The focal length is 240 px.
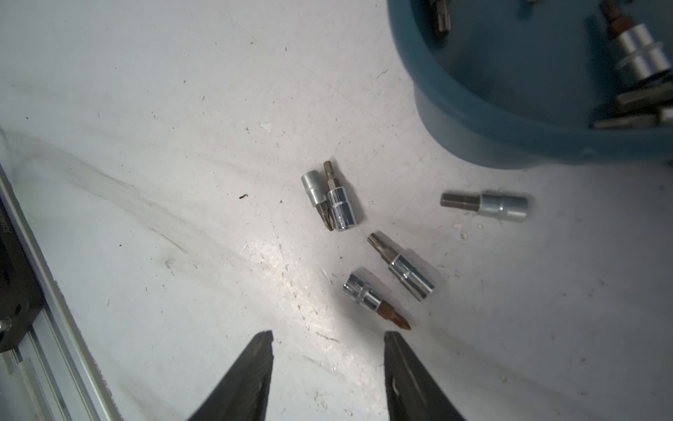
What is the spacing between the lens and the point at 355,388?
0.126 metres

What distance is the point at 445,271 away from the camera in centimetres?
11.8

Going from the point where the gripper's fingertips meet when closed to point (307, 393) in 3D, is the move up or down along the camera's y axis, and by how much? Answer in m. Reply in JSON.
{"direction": "down", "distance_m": 0.046}

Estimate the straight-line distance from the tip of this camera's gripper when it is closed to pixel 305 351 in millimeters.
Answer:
50

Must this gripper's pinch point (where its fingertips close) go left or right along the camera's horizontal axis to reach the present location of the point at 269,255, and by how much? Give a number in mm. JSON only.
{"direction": "left", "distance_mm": 38}

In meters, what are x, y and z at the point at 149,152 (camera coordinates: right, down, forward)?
(-0.142, -0.043, 0.186)

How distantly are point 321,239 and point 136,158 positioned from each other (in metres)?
0.168

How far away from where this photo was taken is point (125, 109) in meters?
0.198

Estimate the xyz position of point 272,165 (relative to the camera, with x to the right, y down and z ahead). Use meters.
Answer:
(-0.037, -0.027, 0.151)

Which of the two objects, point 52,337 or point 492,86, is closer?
point 492,86

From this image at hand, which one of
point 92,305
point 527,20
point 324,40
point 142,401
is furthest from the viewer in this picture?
point 92,305

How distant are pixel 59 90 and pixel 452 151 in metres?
0.353

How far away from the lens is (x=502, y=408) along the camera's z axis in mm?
106

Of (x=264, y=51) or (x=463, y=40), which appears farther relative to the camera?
(x=264, y=51)

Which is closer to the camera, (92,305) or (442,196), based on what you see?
(442,196)

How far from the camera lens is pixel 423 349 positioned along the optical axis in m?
0.118

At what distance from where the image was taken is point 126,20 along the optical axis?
0.681 ft

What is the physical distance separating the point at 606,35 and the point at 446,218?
98mm

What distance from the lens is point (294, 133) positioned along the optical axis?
0.486 ft

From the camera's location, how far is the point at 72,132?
0.218m

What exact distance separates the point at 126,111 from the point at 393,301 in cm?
25.0

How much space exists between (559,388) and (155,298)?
0.239 m

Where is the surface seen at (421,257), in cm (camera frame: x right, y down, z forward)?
(4.8, 2.2, 12.1)

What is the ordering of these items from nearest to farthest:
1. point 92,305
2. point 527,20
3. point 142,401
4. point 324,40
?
point 527,20
point 324,40
point 142,401
point 92,305

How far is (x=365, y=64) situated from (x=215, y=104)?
4.26 inches

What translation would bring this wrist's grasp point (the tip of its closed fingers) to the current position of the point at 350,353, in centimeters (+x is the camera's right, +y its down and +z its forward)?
(1.1, 2.2, 3.3)

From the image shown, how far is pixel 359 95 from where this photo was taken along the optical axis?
137mm
